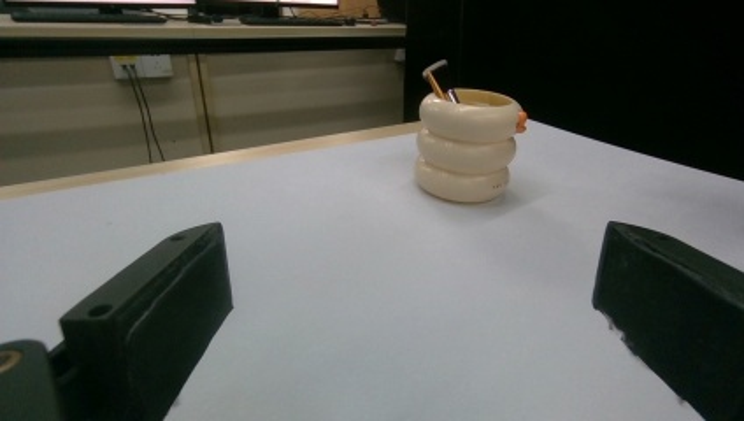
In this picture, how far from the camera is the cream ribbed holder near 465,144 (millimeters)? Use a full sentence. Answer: The distance from the camera to the cream ribbed holder near 465,144 is 363 millimeters.
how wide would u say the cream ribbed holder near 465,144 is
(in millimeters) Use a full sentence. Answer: To fit around the cream ribbed holder near 465,144, the fingers should spread 94 millimeters.
